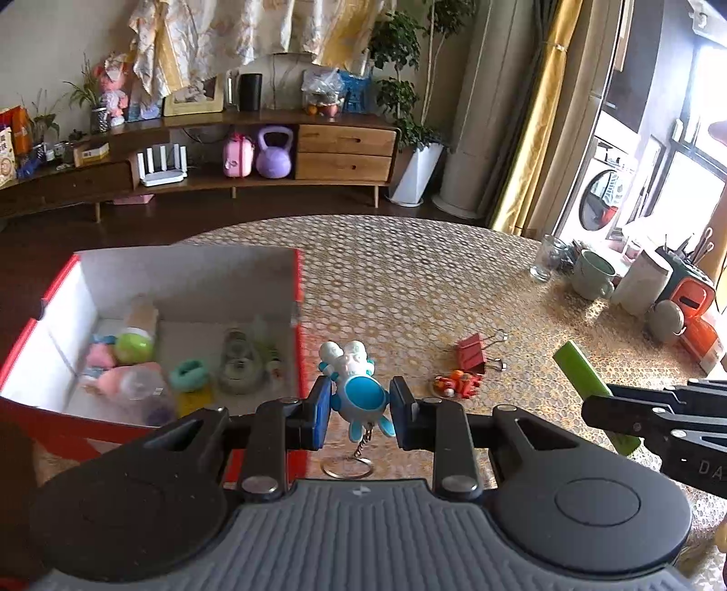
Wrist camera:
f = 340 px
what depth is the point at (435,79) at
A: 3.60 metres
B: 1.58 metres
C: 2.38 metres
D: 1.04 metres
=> B
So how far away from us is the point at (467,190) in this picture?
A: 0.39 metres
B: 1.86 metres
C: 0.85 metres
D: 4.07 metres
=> B
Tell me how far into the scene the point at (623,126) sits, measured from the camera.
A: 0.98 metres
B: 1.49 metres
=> B
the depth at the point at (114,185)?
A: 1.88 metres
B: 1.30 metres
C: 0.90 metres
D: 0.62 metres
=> B
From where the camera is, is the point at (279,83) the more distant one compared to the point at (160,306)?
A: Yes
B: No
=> A
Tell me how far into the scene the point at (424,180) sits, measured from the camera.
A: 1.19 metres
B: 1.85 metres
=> B
